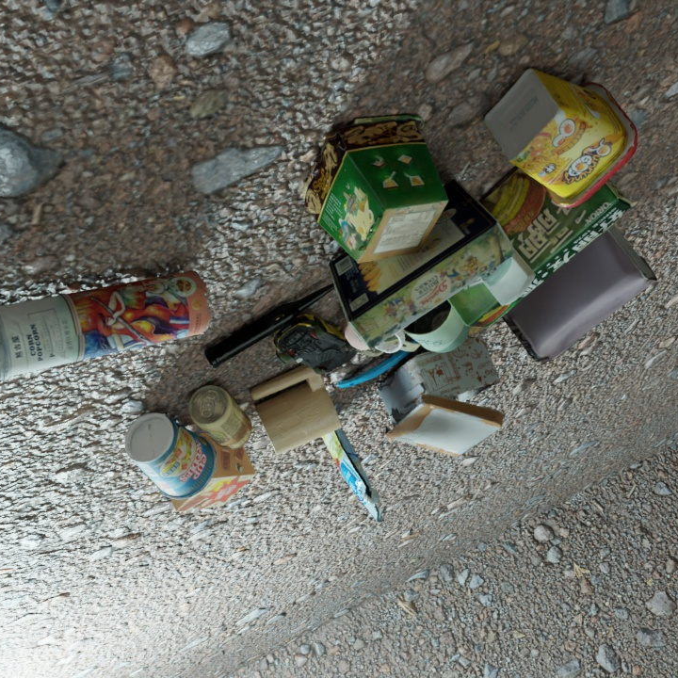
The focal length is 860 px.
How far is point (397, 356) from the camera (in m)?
1.275
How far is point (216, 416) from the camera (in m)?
1.149
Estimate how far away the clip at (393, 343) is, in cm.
123.3
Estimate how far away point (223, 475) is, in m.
1.242
